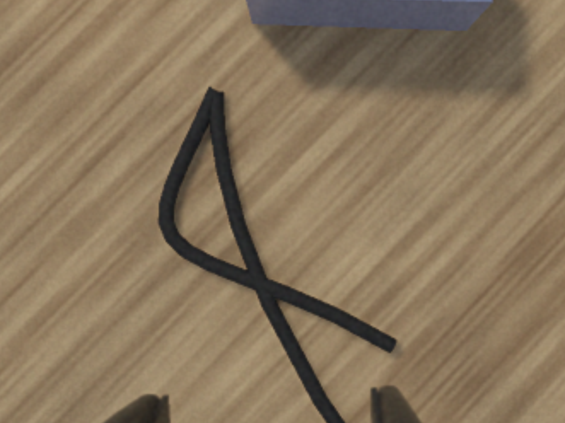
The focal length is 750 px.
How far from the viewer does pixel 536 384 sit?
27.0 centimetres

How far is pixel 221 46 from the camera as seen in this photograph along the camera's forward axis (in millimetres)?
272

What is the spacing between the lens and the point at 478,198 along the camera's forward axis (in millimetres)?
270

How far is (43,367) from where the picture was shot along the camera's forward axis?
0.275m

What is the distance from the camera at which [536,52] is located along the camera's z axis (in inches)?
10.60

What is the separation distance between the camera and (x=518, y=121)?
26.9 cm

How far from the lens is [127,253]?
10.77 inches

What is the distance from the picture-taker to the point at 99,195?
274mm
